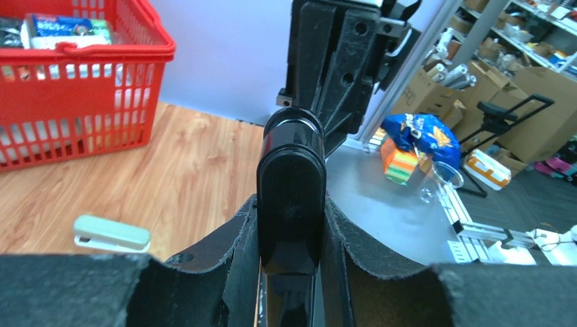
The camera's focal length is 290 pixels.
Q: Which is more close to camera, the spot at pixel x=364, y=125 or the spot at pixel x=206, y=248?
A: The spot at pixel x=206, y=248
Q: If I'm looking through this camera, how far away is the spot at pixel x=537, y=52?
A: 386 cm
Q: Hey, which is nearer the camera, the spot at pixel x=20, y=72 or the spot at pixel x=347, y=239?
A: The spot at pixel x=347, y=239
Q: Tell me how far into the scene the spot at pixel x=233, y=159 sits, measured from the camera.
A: 68 cm
